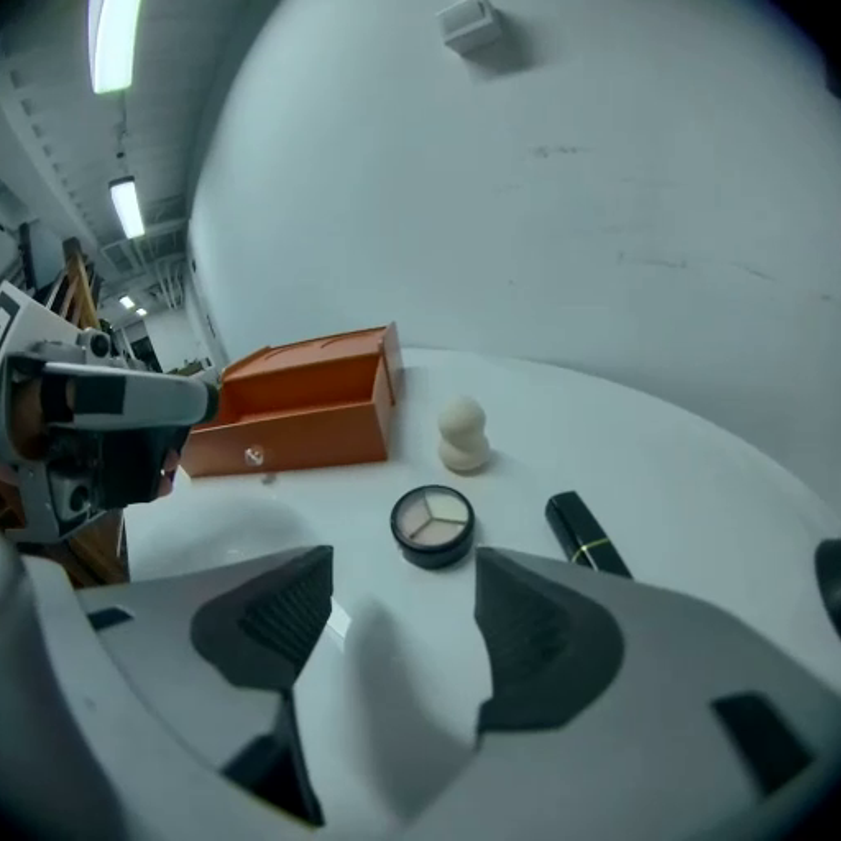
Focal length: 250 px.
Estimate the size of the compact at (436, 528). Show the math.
Physical size ≈ 4.7 cm
Edges: (414, 490), (456, 561)
Size in pixels = sqrt((456 - 414)^2 + (561 - 490)^2) = 82 px
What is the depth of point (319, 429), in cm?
18.9
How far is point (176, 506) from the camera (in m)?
0.19
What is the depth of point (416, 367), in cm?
40.2
